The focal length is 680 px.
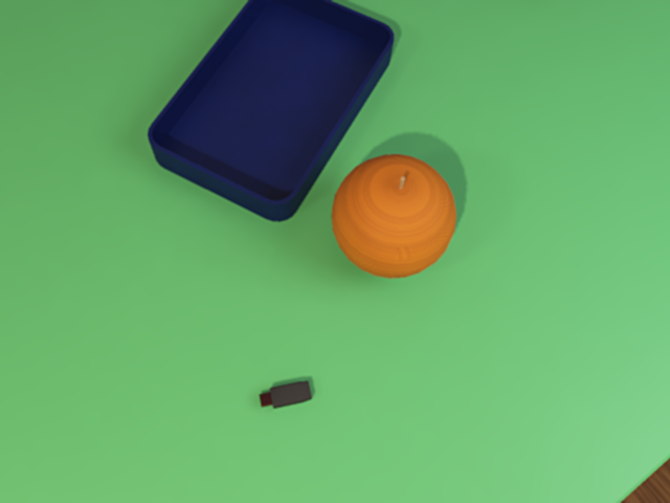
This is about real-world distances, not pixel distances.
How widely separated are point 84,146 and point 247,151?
119mm

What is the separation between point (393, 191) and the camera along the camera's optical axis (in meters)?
0.40

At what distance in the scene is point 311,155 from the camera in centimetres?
49.0

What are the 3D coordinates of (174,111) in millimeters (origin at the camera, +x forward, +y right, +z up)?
(485, -116, 101)

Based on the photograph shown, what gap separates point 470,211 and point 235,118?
0.18 m

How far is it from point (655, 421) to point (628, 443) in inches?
0.93

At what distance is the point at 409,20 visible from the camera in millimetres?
551

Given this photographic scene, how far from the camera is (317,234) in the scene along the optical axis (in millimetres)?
467

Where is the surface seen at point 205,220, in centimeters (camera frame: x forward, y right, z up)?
(46.7, -9.0, 2.2)

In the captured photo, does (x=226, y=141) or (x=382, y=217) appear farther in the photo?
(x=226, y=141)

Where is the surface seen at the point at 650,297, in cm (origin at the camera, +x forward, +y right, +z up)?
(45.7, 21.1, -3.0)

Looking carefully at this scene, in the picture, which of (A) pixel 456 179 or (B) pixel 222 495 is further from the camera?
(A) pixel 456 179

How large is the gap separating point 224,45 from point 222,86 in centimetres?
3.1

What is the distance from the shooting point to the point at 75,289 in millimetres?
442

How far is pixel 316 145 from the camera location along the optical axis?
19.43 inches

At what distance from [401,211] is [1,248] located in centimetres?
27.0

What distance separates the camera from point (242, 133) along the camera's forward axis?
0.49 m

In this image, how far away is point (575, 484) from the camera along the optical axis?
40.4 centimetres

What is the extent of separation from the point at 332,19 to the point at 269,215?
180 millimetres

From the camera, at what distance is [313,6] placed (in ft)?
1.75
